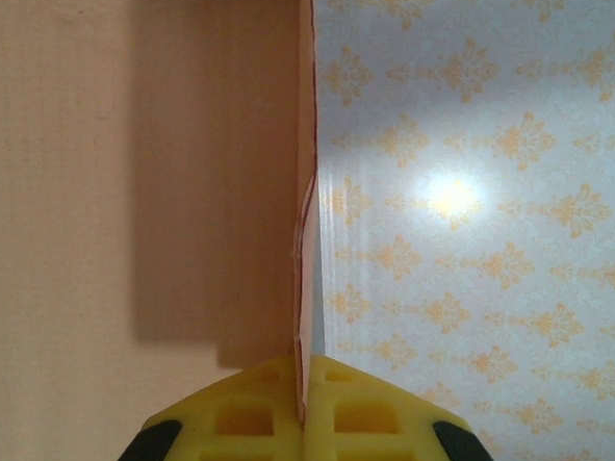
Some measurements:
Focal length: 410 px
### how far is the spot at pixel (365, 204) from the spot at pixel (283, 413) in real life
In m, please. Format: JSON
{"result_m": 0.427}

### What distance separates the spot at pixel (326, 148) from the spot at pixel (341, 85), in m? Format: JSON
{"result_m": 0.072}

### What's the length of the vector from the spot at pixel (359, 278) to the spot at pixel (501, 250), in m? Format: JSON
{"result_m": 0.171}

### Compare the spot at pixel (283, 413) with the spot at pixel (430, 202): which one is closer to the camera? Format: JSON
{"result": "spot at pixel (283, 413)"}

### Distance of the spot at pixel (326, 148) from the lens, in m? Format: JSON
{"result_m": 0.475}

